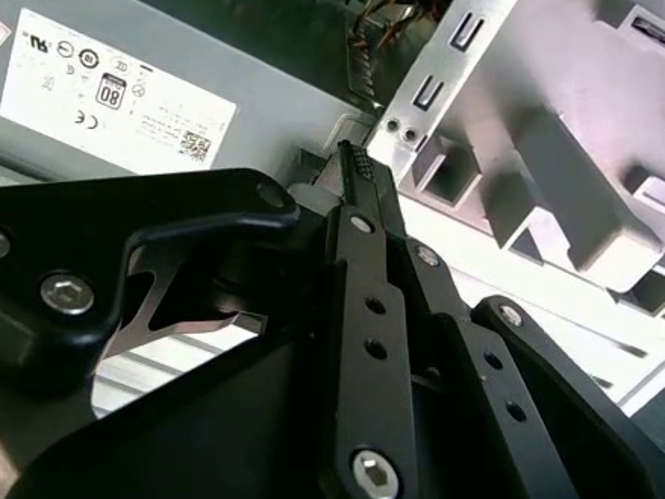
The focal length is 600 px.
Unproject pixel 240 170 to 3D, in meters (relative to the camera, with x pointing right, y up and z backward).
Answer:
(-0.019, 0.016, -0.119)

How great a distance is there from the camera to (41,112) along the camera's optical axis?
210 mm

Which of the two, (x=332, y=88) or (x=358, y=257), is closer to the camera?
(x=358, y=257)

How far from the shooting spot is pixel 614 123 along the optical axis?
36.9cm

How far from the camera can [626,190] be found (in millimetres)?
394

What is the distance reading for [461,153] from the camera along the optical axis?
37.0 centimetres

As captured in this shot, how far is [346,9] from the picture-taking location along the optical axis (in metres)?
0.329

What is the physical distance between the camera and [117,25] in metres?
0.193

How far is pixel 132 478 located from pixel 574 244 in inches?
9.83

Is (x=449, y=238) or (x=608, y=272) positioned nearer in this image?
(x=608, y=272)

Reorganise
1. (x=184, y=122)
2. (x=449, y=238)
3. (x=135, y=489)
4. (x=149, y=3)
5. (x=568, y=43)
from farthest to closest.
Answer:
(x=449, y=238) → (x=568, y=43) → (x=184, y=122) → (x=149, y=3) → (x=135, y=489)

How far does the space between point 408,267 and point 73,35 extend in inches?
5.74

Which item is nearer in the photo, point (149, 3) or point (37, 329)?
point (37, 329)

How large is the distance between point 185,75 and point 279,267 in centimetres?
11.6

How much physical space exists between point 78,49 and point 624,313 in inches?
16.70

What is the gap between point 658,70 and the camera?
35.0cm

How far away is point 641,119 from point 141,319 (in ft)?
1.177

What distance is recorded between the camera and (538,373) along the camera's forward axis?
11.0 centimetres

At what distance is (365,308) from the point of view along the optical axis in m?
0.095

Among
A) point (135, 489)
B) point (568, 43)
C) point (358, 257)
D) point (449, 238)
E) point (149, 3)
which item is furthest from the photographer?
point (449, 238)

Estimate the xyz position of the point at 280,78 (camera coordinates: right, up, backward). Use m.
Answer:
(-0.018, 0.059, -0.203)

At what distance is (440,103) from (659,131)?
0.246 meters

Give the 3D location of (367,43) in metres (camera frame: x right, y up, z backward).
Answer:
(0.016, 0.095, -0.272)
